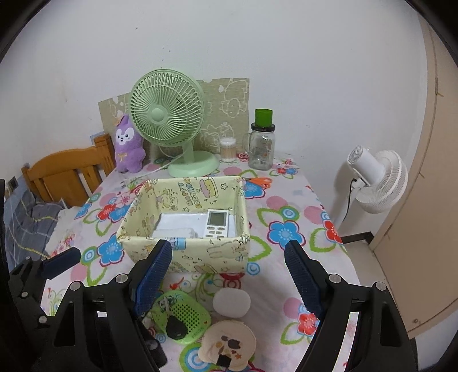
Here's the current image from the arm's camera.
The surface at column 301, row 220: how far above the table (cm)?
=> 0.0 centimetres
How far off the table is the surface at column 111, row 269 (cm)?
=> 0.0 centimetres
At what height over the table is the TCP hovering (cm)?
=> 16.6 centimetres
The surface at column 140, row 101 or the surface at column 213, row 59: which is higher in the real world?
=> the surface at column 213, row 59
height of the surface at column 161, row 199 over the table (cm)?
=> 5.3 centimetres
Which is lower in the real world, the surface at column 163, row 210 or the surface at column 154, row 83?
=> the surface at column 163, row 210
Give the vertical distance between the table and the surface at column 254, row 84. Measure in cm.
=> 25.8 centimetres
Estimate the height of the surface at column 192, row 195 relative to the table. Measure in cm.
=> 6.0 centimetres
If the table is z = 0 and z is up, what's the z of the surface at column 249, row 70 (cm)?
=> 31.1 centimetres
